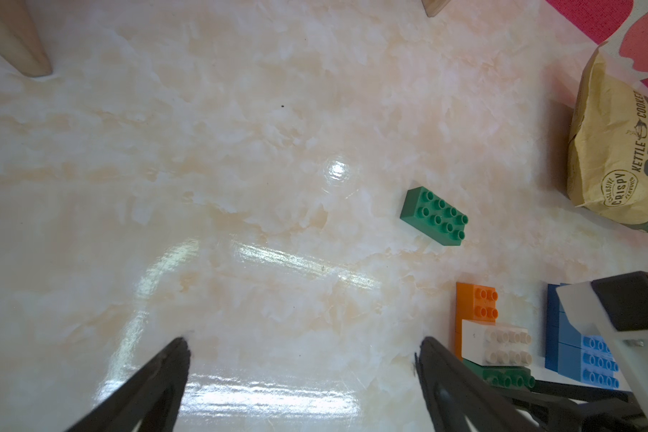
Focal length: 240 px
measured depth of the green brick at (429, 213):
0.231 m.
the white lego brick at (496, 344) sideways distance from gripper:
0.172 m right.
lateral correction for the green brick at (429, 213):
0.118 m right.
the white lego brick at (496, 344) forward separation from the jaw tips along the tool axis:
0.082 m.
